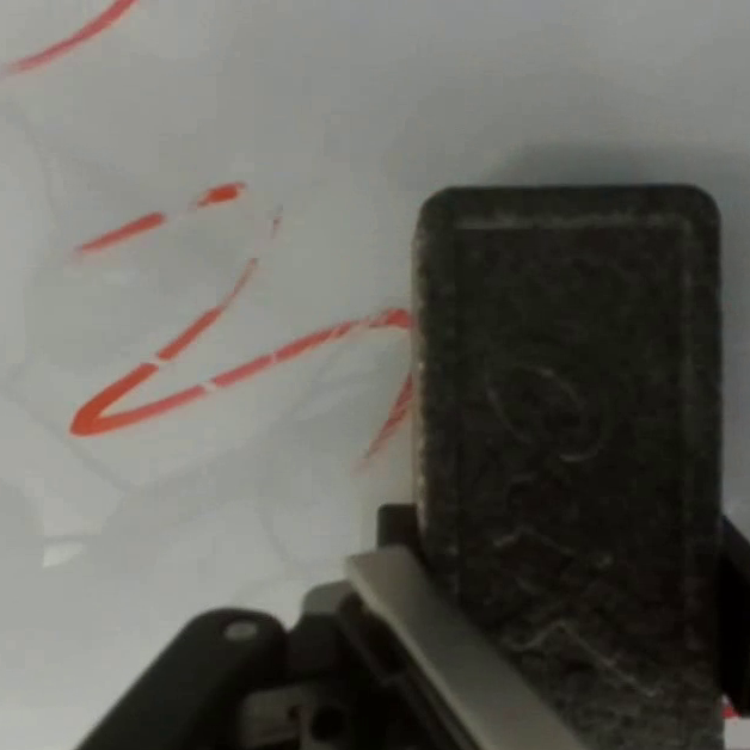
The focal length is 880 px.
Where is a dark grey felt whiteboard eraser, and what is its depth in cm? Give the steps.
Pixel: (565, 272)
Edge pixels: (416, 474), (720, 471)
Span in the image = sqrt((720 - 416)**2 + (474 - 471)**2) = 304 px
Actual span ~ 4.8 cm
Depth = focal length * actual span / span in the image = 880 * 4.8 / 304 = 13.9 cm
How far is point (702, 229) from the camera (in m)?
0.14
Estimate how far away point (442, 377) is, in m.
0.14
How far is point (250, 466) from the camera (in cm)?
18.4
